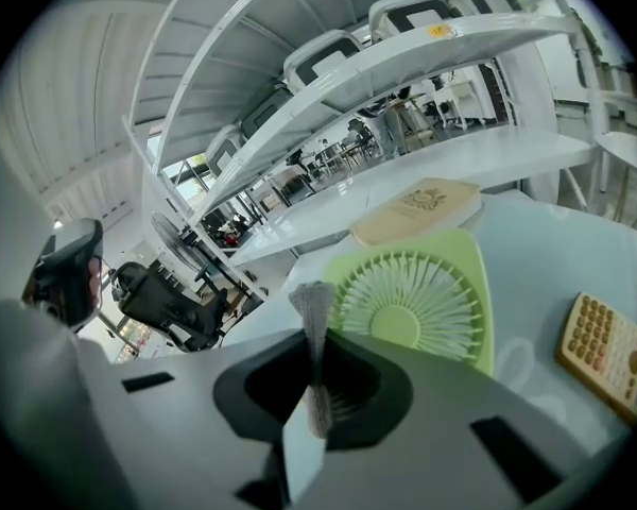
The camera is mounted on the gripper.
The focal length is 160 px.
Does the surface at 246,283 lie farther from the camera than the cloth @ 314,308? Yes
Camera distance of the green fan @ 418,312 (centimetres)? 9.5cm
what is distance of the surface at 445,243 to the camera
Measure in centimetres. 9.4cm
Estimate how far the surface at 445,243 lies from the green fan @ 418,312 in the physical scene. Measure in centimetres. 5.1cm
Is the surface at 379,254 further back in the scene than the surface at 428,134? No
